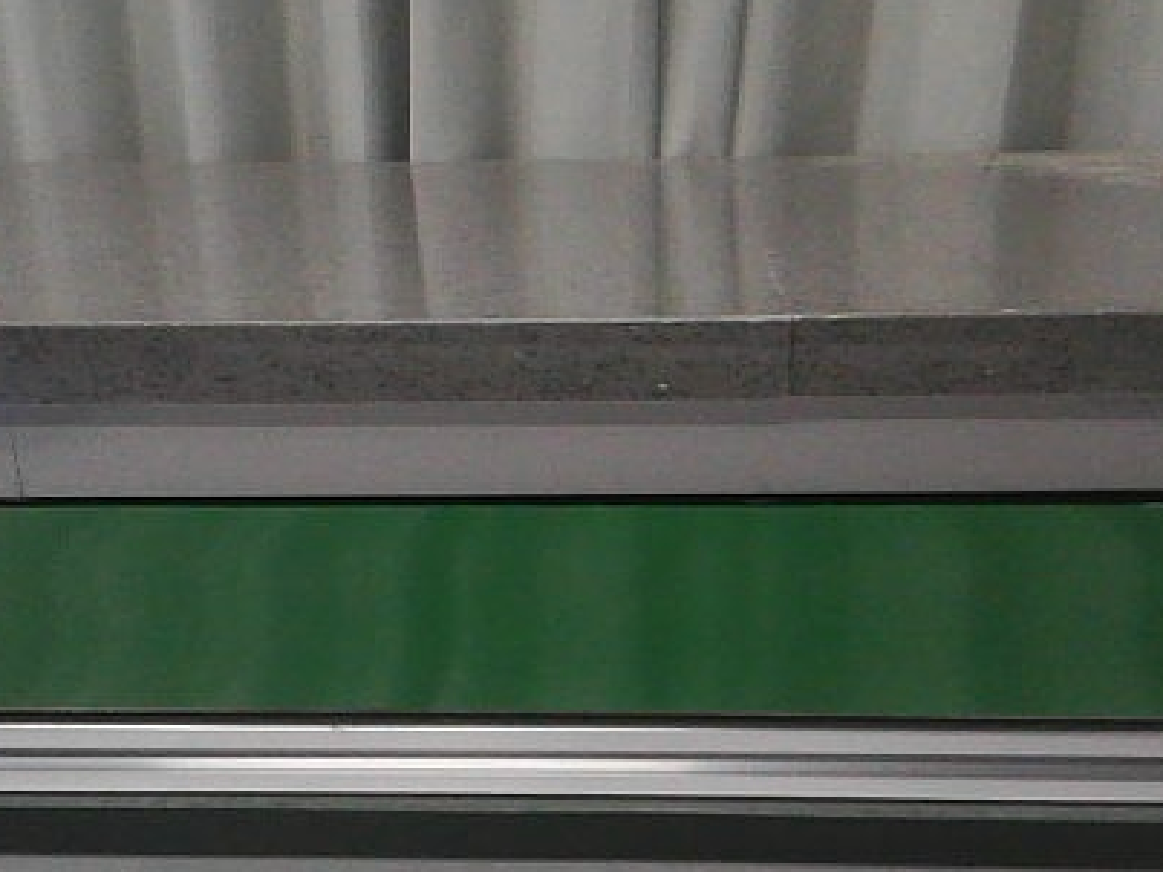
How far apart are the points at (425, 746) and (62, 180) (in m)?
1.076
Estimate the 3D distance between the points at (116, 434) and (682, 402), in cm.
27.5
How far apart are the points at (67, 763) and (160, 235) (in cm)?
108.3
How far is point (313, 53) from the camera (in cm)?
127.1
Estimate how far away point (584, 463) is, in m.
0.693
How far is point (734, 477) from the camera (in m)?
0.690
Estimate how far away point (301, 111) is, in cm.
131.4
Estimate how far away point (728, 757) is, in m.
0.361
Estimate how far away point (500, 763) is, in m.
0.365
